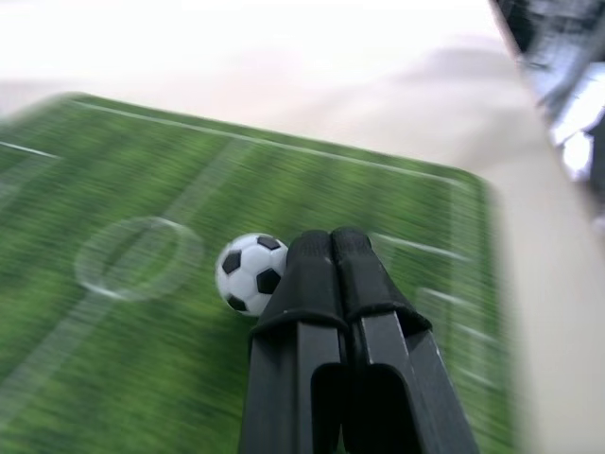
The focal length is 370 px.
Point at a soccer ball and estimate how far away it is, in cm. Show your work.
Pixel: (250, 264)
Edges: (229, 305), (268, 234)
Size in pixels = √((268 - 229)² + (305 - 234)²) = 81 px
Physical size ≈ 2.2 cm
Depth = focal length · physical size / size in pixels = 370 · 2.2 / 81 = 10.0 cm
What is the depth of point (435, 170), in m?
0.18
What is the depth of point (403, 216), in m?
0.15
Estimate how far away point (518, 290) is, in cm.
12.6
